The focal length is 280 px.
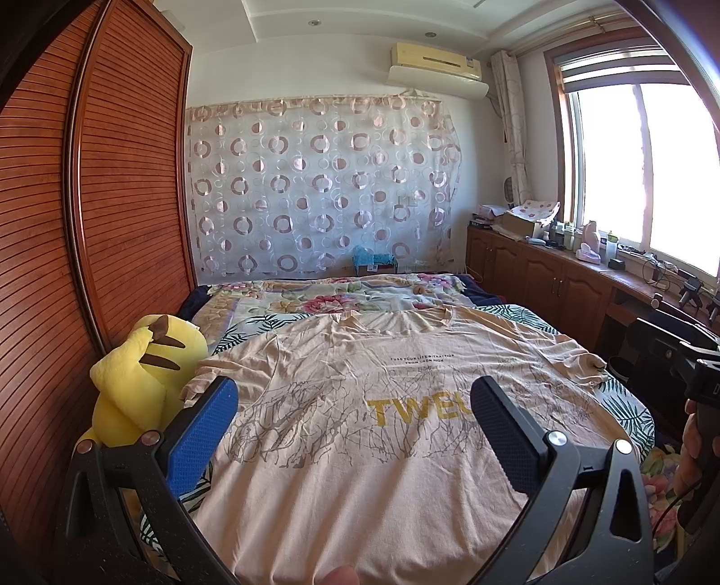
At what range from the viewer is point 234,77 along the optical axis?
1.580 m

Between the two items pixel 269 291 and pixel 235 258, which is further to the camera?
pixel 235 258

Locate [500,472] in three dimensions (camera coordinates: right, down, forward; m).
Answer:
(0.152, 0.176, 0.219)

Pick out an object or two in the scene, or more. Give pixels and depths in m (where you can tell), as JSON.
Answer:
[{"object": "T-shirt", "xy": [342, 405], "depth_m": 0.336}, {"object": "bed", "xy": [630, 405]}]

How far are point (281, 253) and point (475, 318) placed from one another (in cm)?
186.5

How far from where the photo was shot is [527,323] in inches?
20.37

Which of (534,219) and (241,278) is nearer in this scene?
(534,219)

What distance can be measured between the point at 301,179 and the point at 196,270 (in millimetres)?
1147

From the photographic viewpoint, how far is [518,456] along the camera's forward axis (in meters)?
0.064

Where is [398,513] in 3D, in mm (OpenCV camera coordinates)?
(40, 188, 194)

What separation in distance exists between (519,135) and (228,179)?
7.943 feet

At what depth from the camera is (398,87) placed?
5.898ft

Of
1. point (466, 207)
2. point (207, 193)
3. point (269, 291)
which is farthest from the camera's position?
point (466, 207)

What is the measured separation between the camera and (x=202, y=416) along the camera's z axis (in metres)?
0.078

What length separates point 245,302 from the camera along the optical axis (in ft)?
4.031

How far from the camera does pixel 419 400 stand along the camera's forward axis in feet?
1.114

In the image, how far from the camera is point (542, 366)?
0.368 meters

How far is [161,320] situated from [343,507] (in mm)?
586
